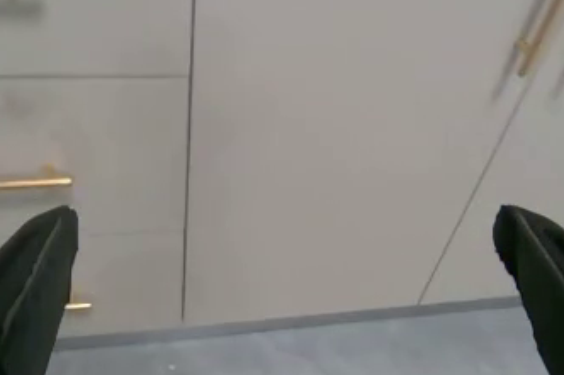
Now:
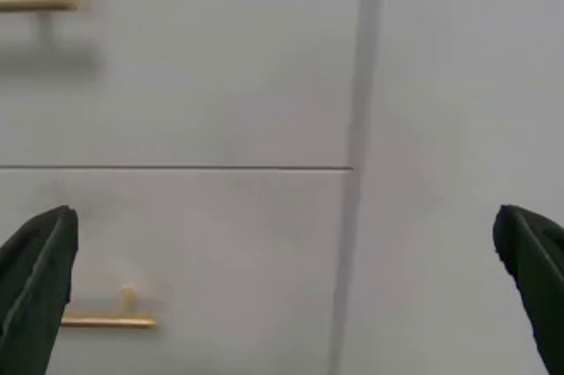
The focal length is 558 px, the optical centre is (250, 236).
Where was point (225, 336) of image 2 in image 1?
[111, 198]
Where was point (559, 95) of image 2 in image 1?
[286, 34]
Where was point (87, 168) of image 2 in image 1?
[27, 78]
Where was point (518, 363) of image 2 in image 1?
[292, 205]
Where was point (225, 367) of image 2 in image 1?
[110, 224]
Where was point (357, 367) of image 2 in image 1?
[197, 216]
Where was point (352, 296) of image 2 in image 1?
[191, 161]
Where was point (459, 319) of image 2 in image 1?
[254, 174]
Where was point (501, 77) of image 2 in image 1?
[258, 23]
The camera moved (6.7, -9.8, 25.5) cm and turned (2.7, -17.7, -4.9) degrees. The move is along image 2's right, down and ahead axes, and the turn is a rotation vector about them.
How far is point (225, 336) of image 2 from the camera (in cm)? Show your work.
In image 1: (111, 198)
Lens distortion: small
Without the rotation = (111, 198) rotated by (-2.7, 17.7, 4.9) degrees = (289, 221)
Parallax in y = 221 - 336 = -115 px
Pixels from centre = 221 - 236 = -15 px
Depth = (focal length · move down - pixels from centre · move ahead) / parallax = (558 · (-9.8) - (-15) · 25.5) / (-115) = (-5468.4 - (-382.5)) / (-115) = -5085.9 / (-115) = 44.2 cm
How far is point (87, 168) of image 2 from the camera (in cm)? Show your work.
In image 1: (27, 78)
Lens distortion: small
Without the rotation = (27, 78) rotated by (-2.7, 17.7, 4.9) degrees = (223, 106)
Parallax in x = 223 - 87 = 136 px
Pixels from centre = 223 - 250 = -27 px
Depth = (focal length · move right - pixels from centre · move ahead) / parallax = (558 · 6.7 - (-27) · 25.5) / 136 = (3738.6 - (-688.5)) / 136 = 4427.1 / 136 = 32.6 cm
